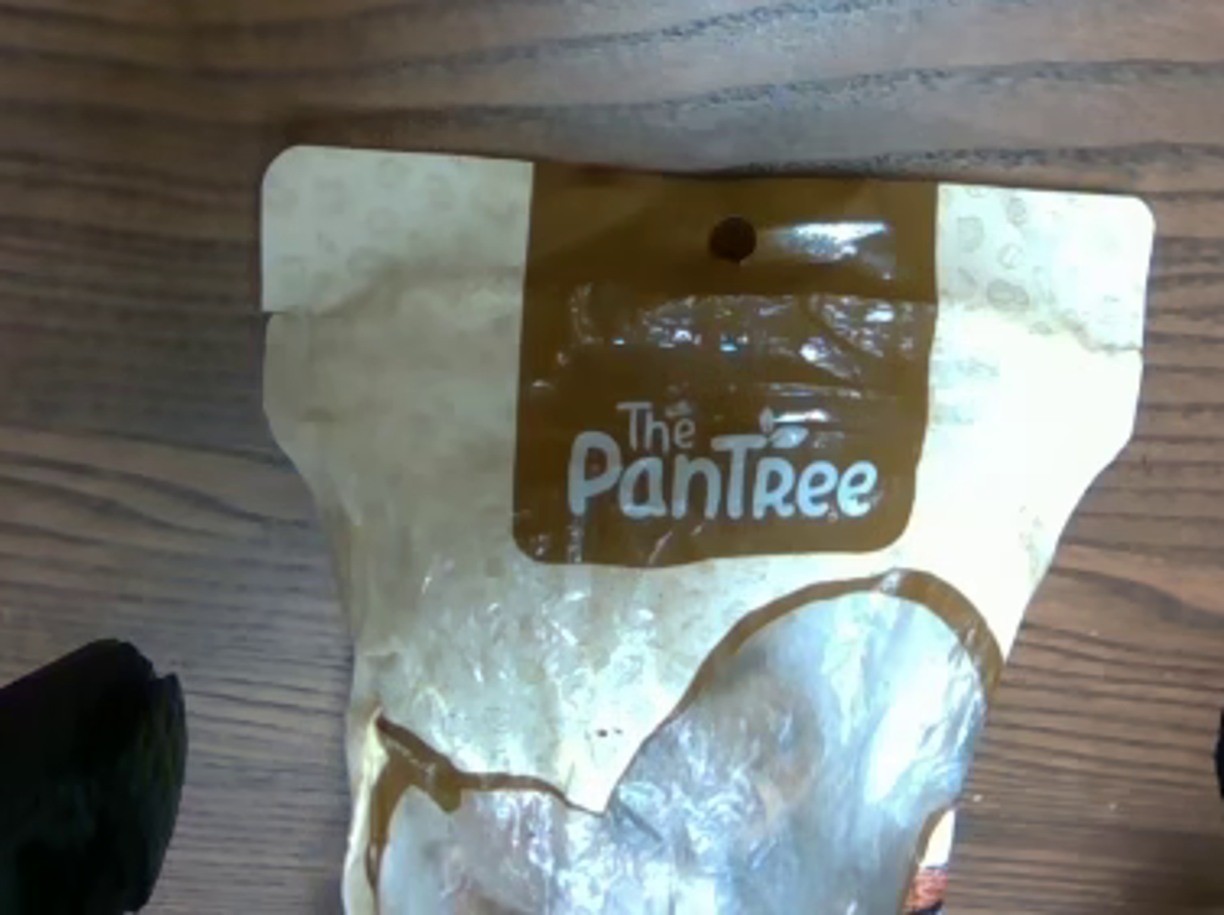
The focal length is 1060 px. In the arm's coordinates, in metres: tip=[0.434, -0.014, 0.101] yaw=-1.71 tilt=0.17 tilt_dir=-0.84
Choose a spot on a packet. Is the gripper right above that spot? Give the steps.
Packet: at (702, 423)
Going straight down, the gripper lands at: (608, 382)
Offset right in the image ≈ 0.015 m
Offset up in the image ≈ -0.007 m
Image right, in the arm's axes = (cos(yaw), sin(yaw)) = (cos(-1.71), sin(-1.71)) = (-0.139, -0.990)
Image up, in the arm's axes = (-sin(yaw), cos(yaw)) = (0.990, -0.139)
Move = offset right · image right + offset up · image up = 0.015 · (-0.139, -0.990) + (-0.007) · (0.990, -0.139) = (-0.009, -0.014) m
New position = tip + move = (0.434, -0.014) + (-0.009, -0.014) = (0.425, -0.028) m
Length of the move = √((-0.009)² + (-0.014)²) = 0.017 m
Lined up (within 0.02 m)? 0.017 < 0.02, so yes
